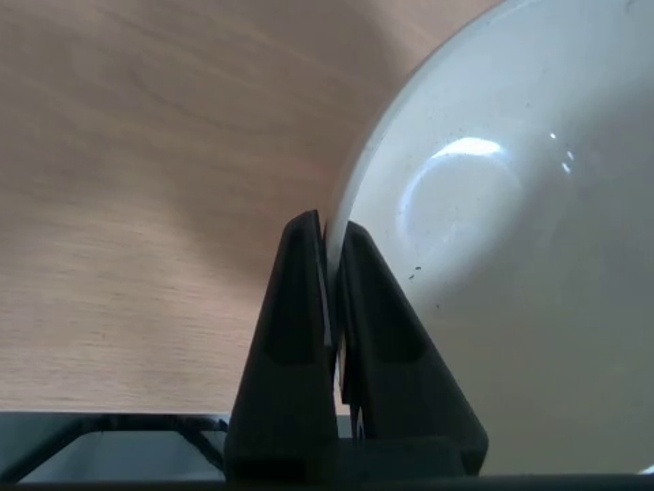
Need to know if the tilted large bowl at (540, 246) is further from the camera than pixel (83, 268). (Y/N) Y
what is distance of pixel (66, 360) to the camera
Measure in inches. approx. 4.7 in
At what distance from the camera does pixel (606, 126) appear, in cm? approx. 15.8 cm
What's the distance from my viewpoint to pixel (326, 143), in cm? approx. 18.3 cm
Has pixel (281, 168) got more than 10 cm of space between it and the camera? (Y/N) Y
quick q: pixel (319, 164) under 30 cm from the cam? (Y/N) Y
